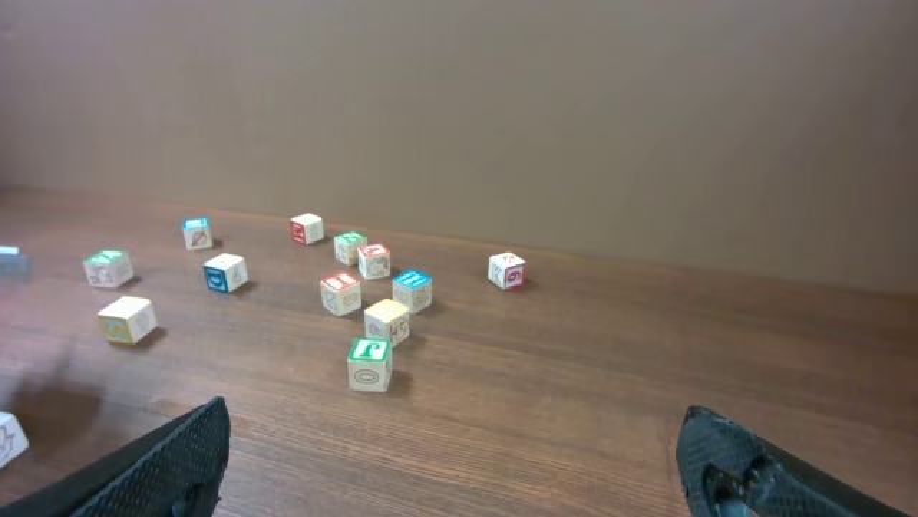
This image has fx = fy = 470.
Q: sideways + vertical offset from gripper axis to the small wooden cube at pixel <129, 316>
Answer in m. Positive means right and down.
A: (-0.285, 0.143)
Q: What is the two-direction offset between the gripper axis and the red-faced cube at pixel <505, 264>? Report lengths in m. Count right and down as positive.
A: (0.054, 0.151)
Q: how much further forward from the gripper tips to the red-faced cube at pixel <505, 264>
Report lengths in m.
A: 0.395
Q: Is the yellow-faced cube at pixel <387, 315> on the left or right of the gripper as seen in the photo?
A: left
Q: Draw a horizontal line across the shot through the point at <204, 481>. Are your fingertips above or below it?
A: Above.
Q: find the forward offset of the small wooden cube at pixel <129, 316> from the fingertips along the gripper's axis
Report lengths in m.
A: 0.270
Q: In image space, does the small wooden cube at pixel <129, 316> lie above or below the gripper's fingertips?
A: Above.
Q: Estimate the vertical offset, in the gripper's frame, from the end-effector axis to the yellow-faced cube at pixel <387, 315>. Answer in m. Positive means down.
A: 0.148
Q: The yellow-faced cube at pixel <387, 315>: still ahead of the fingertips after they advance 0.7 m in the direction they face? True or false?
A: False.
